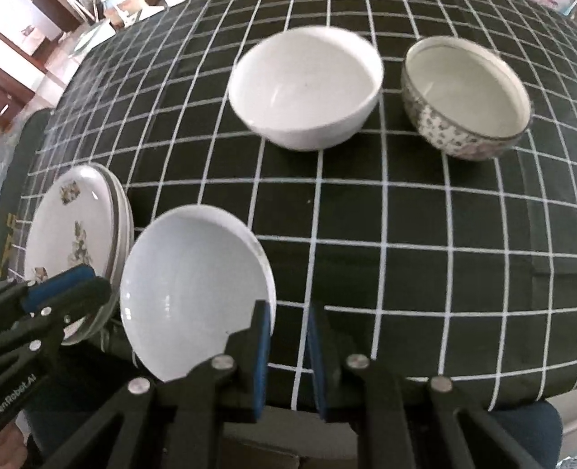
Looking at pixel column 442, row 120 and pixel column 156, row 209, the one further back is pixel column 156, row 209.
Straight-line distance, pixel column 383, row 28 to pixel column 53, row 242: 461 mm.
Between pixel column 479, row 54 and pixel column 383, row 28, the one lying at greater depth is pixel column 383, row 28.
